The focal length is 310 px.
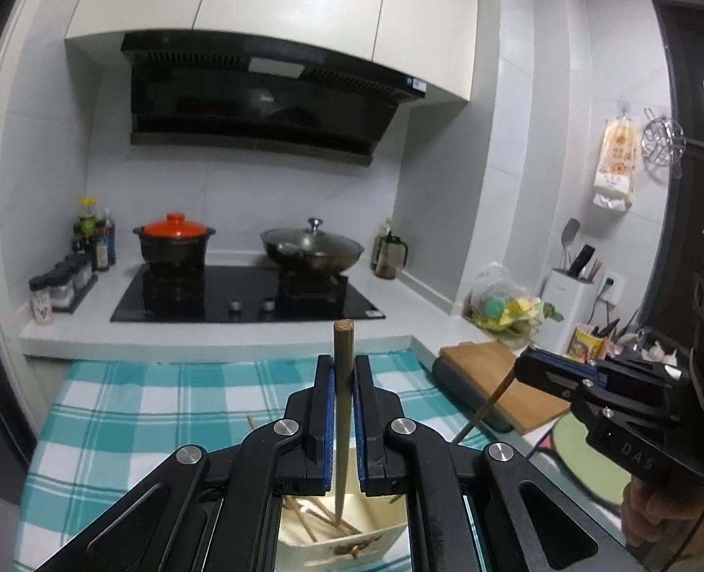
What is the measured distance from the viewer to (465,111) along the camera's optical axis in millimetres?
904

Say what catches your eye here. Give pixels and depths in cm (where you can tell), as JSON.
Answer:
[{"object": "cream box", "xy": [338, 554], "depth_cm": 24.6}, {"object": "brown wooden chopstick", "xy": [341, 437]}, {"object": "teal checked cloth", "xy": [164, 406], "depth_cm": 47.9}]

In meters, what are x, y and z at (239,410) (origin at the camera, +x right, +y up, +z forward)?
(-0.207, -0.232, 0.526)

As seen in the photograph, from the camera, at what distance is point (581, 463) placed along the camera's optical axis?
0.39m

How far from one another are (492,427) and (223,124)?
3.648ft

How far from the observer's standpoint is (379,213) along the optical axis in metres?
1.32

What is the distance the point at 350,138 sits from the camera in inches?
40.86

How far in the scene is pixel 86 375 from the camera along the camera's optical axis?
1.525 ft

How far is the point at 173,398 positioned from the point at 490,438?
2.100 ft

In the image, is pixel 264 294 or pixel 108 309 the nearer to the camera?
pixel 108 309

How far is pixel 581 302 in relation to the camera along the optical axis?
772 mm

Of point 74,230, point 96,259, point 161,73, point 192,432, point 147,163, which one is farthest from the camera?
point 147,163

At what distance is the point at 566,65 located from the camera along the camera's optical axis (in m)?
0.66

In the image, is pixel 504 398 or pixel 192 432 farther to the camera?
pixel 504 398

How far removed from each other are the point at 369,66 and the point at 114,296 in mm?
960

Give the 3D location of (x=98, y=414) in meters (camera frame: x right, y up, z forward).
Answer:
(-0.454, -0.235, 0.395)

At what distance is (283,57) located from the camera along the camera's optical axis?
64.5 cm

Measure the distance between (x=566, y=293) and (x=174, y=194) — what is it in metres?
1.34
